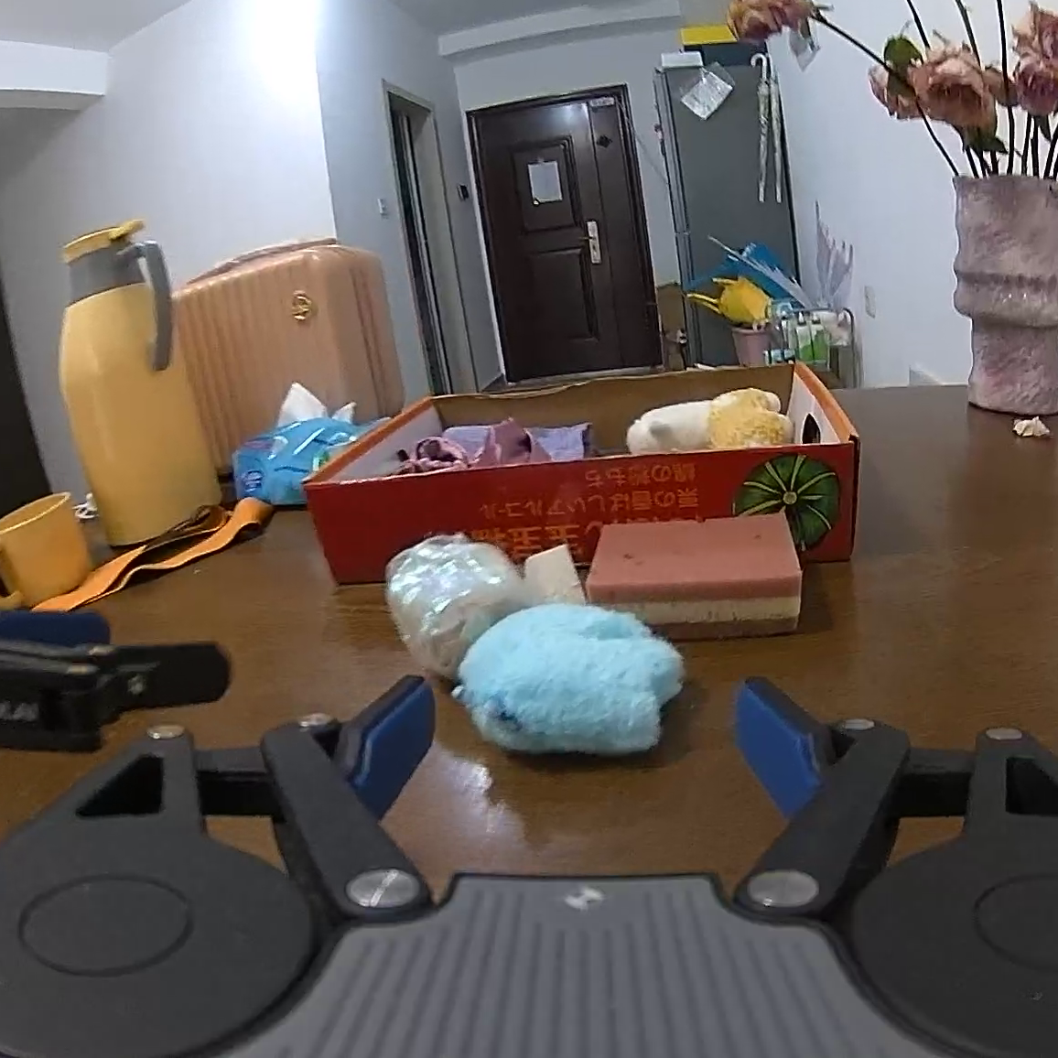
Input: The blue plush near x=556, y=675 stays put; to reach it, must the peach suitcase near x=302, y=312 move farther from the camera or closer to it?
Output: closer
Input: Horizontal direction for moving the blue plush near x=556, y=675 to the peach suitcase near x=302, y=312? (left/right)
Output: left
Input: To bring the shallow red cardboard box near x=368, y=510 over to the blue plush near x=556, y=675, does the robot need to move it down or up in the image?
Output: down
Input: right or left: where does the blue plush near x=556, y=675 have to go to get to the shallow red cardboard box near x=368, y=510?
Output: left
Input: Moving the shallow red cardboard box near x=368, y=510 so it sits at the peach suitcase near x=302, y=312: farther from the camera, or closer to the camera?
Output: farther
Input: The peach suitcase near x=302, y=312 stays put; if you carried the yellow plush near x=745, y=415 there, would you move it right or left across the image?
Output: left
